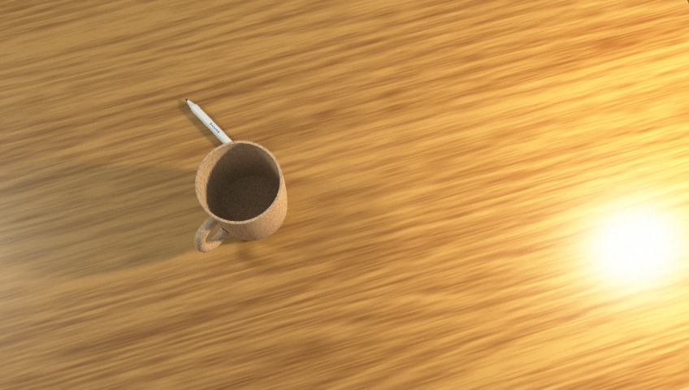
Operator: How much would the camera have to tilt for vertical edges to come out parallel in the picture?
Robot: 74°
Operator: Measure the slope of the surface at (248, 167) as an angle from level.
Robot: 86°
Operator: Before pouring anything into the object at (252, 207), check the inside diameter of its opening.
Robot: 73 mm
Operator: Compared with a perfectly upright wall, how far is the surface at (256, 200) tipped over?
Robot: 90°
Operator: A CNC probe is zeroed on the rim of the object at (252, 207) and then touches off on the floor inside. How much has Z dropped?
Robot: 84 mm
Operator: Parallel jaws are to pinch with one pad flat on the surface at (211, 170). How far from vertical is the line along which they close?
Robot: 89°
